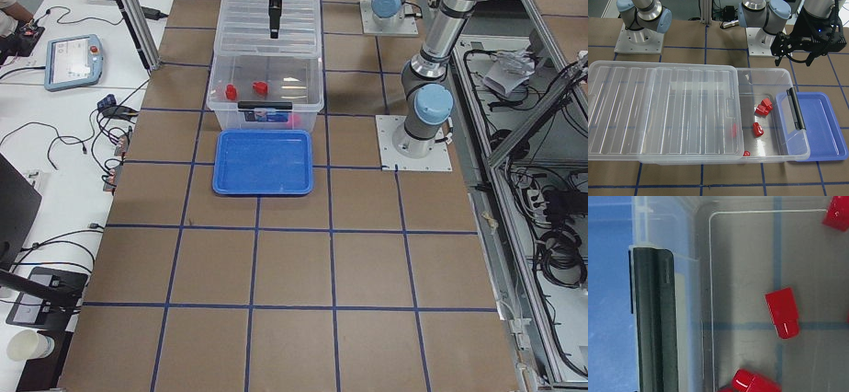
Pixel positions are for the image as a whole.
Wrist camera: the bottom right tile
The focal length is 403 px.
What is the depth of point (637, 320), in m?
0.336
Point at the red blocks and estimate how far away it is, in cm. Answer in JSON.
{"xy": [782, 313], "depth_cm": 46.7}
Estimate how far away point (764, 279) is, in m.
0.500
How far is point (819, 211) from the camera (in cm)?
48.8
